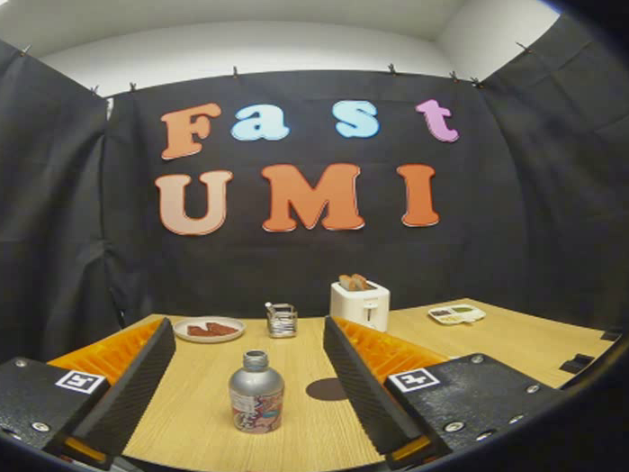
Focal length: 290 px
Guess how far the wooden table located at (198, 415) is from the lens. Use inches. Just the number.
14.6
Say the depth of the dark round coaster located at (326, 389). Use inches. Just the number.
19.5
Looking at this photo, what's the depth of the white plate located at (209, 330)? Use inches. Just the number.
31.2
